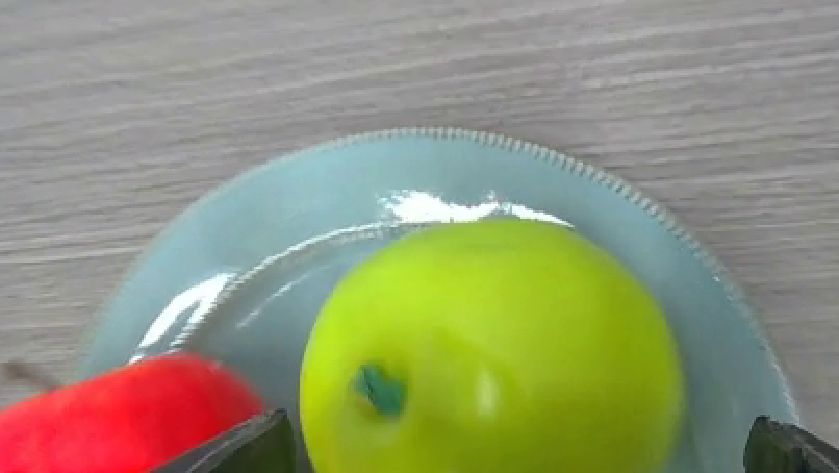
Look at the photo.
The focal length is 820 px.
Q: How far are the gripper fingertips from the green apple located at x=492, y=390? Answer in a sentence.
A: From the fingertips, the distance to the green apple located at x=492, y=390 comes to 1.1 centimetres.
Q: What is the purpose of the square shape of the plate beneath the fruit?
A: The plate is not square; it has a rounded rim.
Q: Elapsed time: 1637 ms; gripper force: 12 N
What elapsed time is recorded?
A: 1637 ms
Q: lateral delta fingertips to the red apple located at x=65, y=442
Answer in a sentence.
A: For the fingers to line up with the red apple located at x=65, y=442, the hand should shift 9.2 centimetres left.
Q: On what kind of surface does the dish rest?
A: A greyish wood-grain surface.
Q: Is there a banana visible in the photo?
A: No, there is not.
